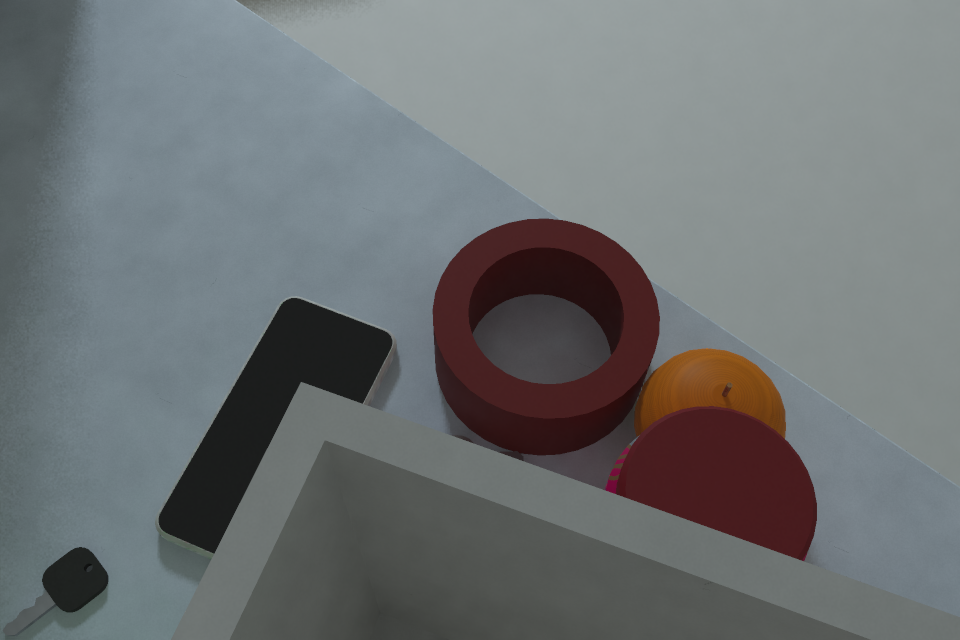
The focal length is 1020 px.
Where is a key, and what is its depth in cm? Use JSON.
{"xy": [64, 588], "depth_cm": 47.4}
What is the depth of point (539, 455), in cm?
51.3
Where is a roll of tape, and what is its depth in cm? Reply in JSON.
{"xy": [565, 275], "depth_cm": 53.5}
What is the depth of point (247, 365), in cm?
52.5
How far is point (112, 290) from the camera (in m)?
0.554
